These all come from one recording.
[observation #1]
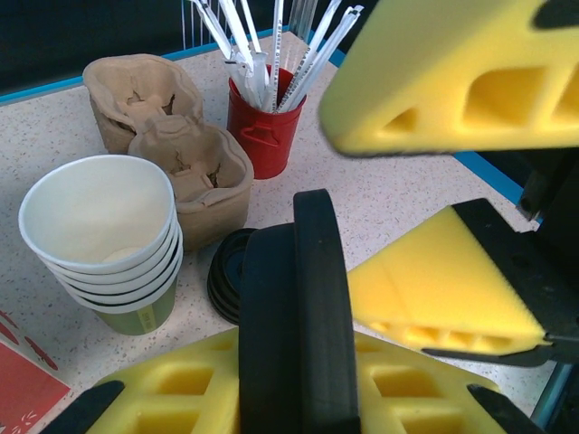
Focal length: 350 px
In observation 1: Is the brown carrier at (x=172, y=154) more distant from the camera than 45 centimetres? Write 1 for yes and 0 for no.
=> 0
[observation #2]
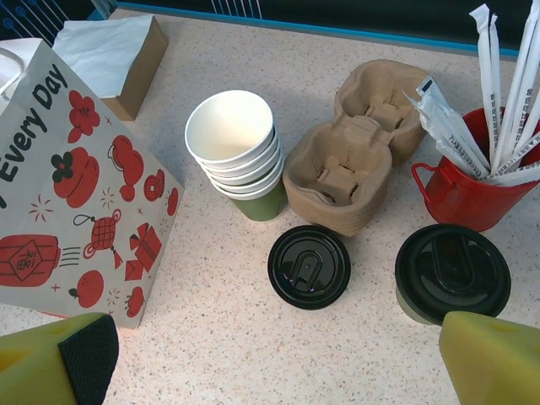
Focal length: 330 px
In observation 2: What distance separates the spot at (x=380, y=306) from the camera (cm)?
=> The range from the camera to the spot at (x=380, y=306) is 38 centimetres.
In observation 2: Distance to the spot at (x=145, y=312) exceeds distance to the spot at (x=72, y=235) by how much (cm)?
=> The depth offset of the spot at (x=145, y=312) relative to the spot at (x=72, y=235) is 11 centimetres.
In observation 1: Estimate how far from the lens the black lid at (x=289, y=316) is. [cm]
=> The black lid at (x=289, y=316) appears at a camera distance of 7 centimetres.
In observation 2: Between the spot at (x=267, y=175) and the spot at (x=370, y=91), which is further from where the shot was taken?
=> Checking the spot at (x=370, y=91) against the spot at (x=267, y=175), the farther from the camera turns out to be the spot at (x=370, y=91).
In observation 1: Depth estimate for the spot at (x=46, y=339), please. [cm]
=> In camera coordinates, the spot at (x=46, y=339) has a depth of 32 centimetres.
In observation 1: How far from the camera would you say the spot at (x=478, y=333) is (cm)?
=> The z-distance from the camera to the spot at (x=478, y=333) is 11 centimetres.
